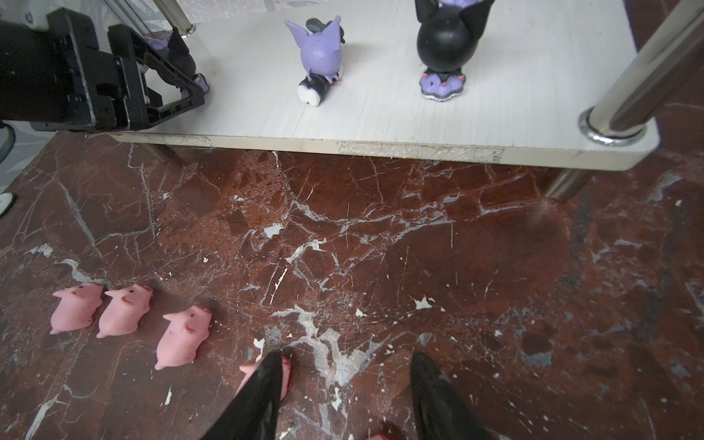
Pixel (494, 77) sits 18.4 cm from the camera.
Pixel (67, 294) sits 25.0 cm from the camera.
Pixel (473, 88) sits 18.5 cm from the camera.
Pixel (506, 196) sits 21.2 cm from the camera.
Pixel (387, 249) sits 21.8 cm from the camera.
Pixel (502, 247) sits 19.6 cm from the camera.
